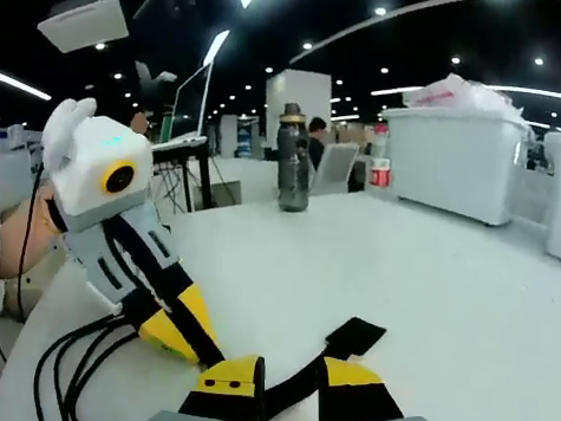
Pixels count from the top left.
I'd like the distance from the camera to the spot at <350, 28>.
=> Maybe 2855 millimetres.
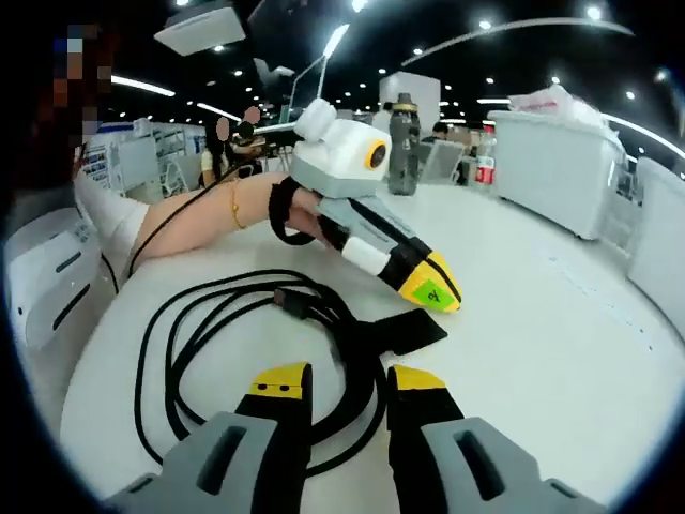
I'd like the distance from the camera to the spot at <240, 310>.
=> Maybe 160 millimetres.
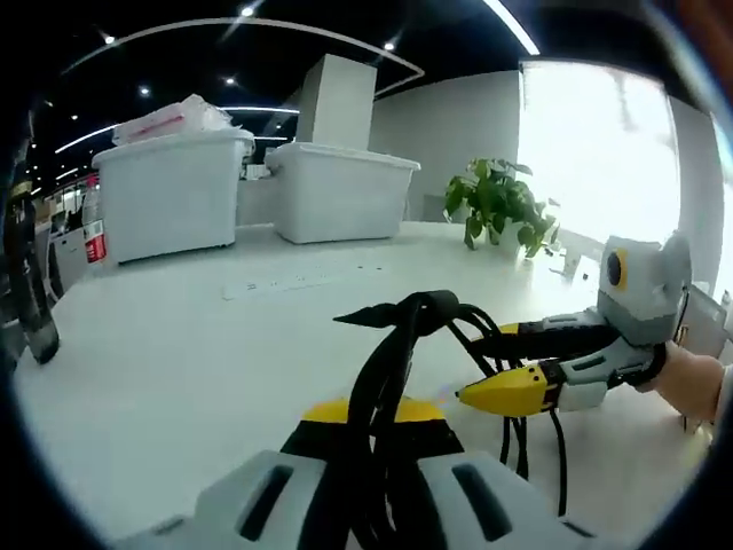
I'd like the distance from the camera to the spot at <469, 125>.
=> Maybe 2230 millimetres.
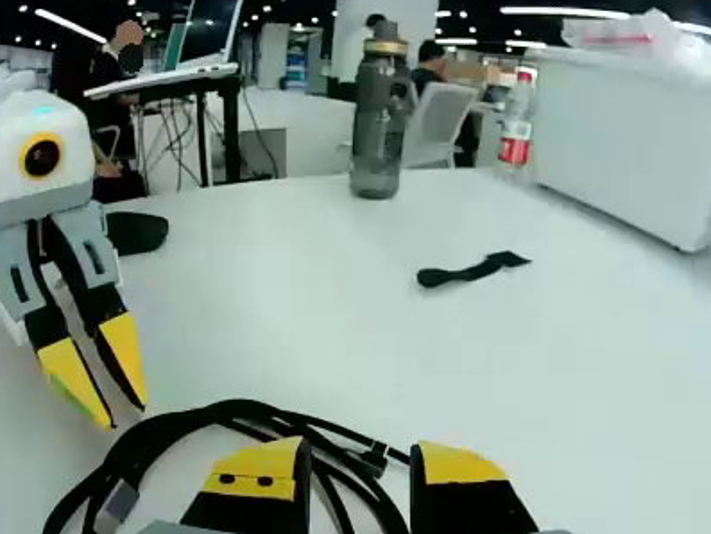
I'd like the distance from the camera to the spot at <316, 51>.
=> Maybe 4495 millimetres.
